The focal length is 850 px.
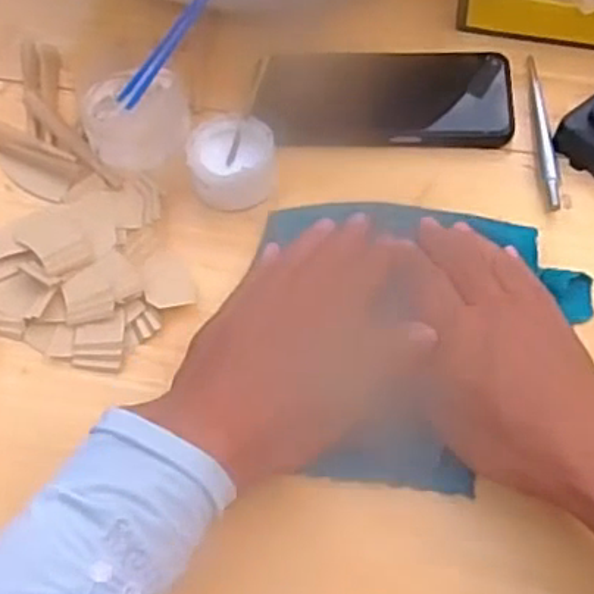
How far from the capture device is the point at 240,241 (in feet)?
1.558

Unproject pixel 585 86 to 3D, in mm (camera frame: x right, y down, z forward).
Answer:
(177, -130, 511)

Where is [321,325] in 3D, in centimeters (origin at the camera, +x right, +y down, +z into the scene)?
(1.2, 1.3, 40.8)

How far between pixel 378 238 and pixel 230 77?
6.96 inches

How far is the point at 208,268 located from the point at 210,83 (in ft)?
0.491

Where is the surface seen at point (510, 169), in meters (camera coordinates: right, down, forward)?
(0.127, -0.076, 0.499)

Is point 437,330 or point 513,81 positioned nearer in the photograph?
point 437,330

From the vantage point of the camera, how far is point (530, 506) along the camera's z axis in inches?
14.39

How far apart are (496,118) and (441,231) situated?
0.114 metres

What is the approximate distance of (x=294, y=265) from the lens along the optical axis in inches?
17.35

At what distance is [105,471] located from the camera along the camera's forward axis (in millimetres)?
336

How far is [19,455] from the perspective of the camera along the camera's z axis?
1.372 ft

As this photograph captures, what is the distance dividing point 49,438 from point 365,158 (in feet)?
0.812

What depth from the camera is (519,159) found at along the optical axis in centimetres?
50.0

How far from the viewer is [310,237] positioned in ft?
1.504

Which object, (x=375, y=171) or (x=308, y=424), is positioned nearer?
(x=308, y=424)

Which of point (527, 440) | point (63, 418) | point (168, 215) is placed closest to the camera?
point (527, 440)

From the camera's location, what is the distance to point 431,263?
432 mm

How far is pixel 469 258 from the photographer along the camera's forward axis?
434 millimetres

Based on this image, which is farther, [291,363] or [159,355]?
[159,355]

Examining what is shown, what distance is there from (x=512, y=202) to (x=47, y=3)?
0.362 meters

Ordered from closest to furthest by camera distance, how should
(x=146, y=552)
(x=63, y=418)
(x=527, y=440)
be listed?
(x=146, y=552) < (x=527, y=440) < (x=63, y=418)

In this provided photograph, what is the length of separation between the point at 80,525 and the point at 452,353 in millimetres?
181
